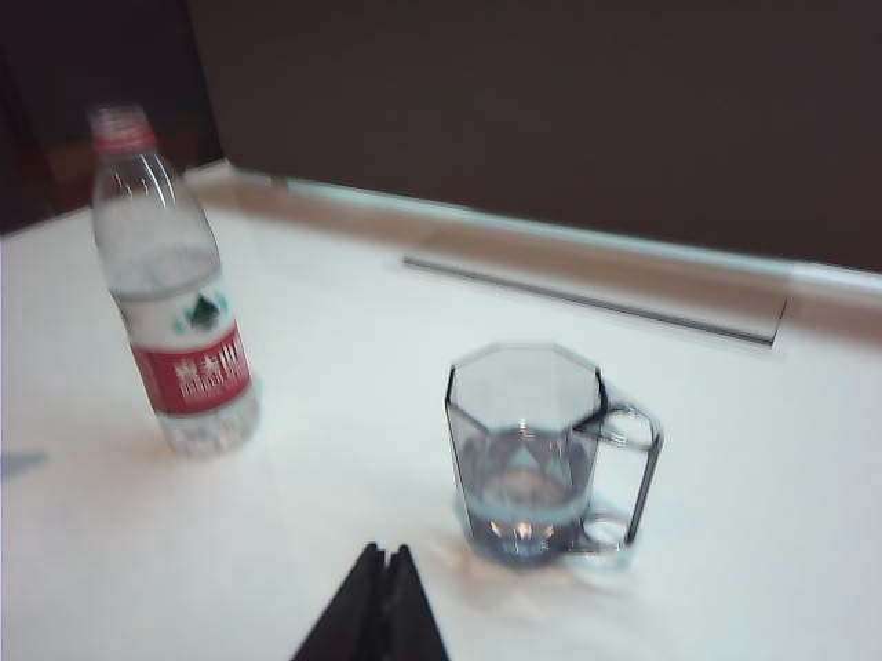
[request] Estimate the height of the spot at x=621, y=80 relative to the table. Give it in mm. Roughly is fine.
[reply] 175
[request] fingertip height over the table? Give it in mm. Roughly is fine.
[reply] 206
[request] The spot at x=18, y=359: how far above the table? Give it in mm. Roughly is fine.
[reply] 0
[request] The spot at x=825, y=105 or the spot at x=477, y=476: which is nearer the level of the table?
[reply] spot at x=477, y=476
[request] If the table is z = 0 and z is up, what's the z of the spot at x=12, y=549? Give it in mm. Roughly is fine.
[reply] 0
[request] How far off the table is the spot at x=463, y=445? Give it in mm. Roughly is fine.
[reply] 83
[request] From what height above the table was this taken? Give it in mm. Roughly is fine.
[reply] 287
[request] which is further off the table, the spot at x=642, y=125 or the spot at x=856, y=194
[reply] spot at x=642, y=125
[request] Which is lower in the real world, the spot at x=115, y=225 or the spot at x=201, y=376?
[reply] spot at x=201, y=376
